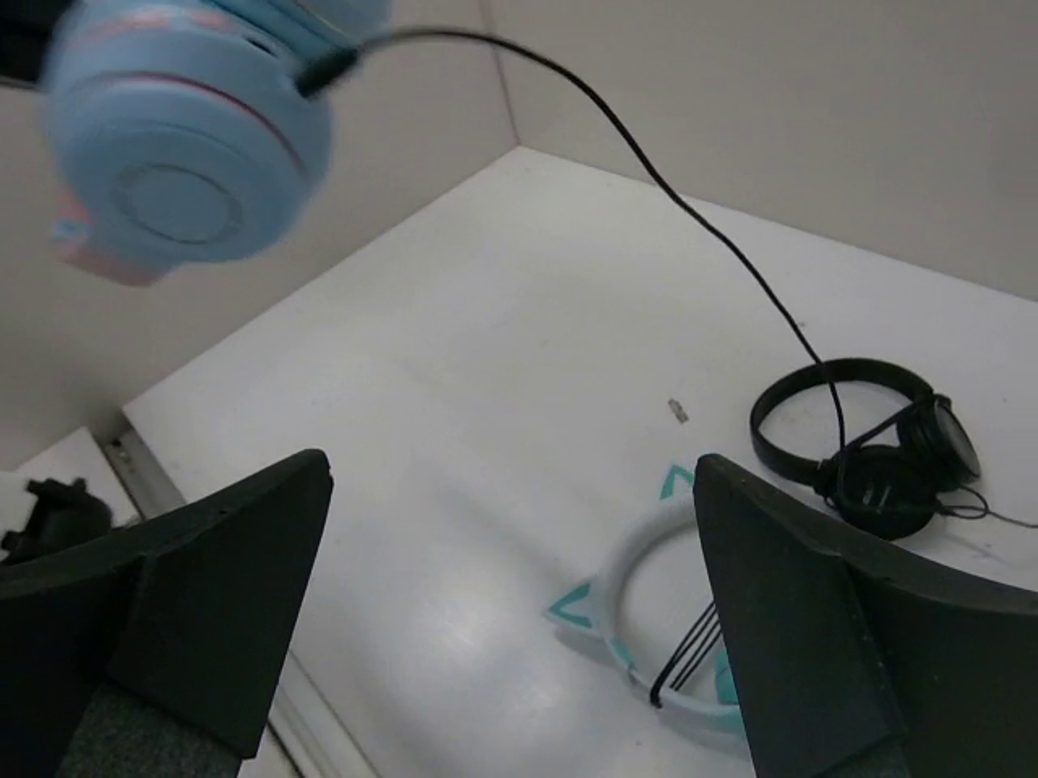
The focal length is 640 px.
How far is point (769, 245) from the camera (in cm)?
73.9
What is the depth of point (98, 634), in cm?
7.2
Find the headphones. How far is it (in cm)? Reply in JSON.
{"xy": [881, 487], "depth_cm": 45.9}
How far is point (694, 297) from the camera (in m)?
0.705
